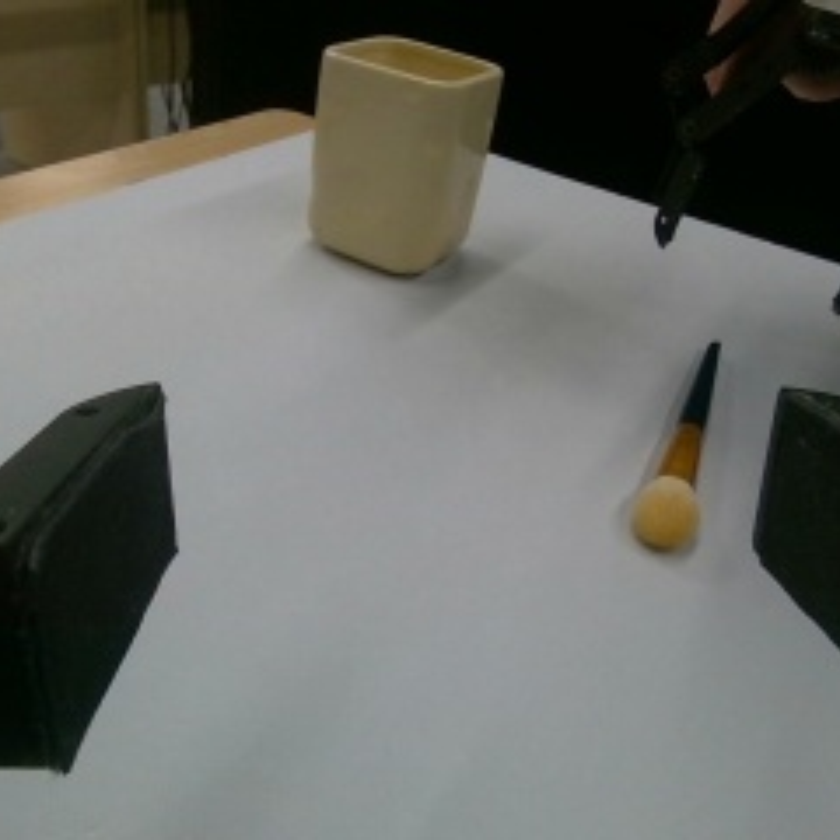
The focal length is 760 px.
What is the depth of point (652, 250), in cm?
52.6
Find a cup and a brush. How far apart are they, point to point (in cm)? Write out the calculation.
Cup: pixel (407, 92), depth ≈ 38.1 cm
Brush: pixel (663, 512), depth ≈ 28.9 cm
Difference in the image plane ≈ 22.1 cm
Depth difference = 38.1 - 28.9 = 9.2 cm
Total distance = √(difference in the image plane² + depth difference²) = √(22.1² + 9.2²) = 23.9 cm
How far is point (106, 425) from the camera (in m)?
0.09
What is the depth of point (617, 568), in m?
0.28
